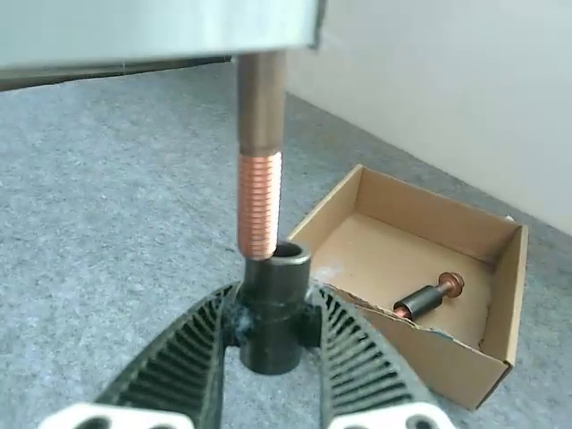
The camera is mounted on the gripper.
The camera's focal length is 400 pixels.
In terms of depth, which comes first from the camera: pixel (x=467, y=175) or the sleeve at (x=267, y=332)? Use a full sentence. Of the two, pixel (x=467, y=175) and the sleeve at (x=267, y=332), the one nearest the camera is the sleeve at (x=267, y=332).
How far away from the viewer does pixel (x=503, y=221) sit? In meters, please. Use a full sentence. Seen from the camera, pixel (x=503, y=221) lies at a depth of 0.335 meters.
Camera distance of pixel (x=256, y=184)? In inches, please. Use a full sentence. Measured from the camera, pixel (x=256, y=184) is 3.4 inches away.
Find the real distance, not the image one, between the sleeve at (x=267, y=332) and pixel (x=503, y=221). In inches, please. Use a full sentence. The straight-line distance between the sleeve at (x=267, y=332) and pixel (x=503, y=221) is 11.5 inches.
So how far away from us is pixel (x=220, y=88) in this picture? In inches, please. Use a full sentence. Pixel (x=220, y=88) lies at roughly 25.1 inches from the camera.
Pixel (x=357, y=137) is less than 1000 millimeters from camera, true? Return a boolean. true
